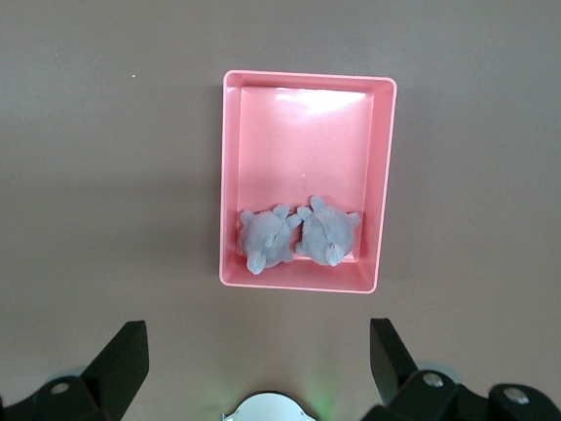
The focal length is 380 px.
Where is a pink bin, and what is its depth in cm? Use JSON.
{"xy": [306, 135], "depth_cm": 63.4}
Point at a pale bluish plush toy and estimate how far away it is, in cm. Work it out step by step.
Pixel: (327, 240)
Edge pixels: (312, 259), (334, 207)
Apparent size = √((334 - 312)² + (259 - 207)²) = 56 px
Real size ≈ 9.2 cm
Depth = focal length × real size / apparent size = 380 × 9.2 / 56 = 62.4 cm
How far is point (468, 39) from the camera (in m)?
0.594
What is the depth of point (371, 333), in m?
0.147
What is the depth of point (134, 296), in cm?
69.6
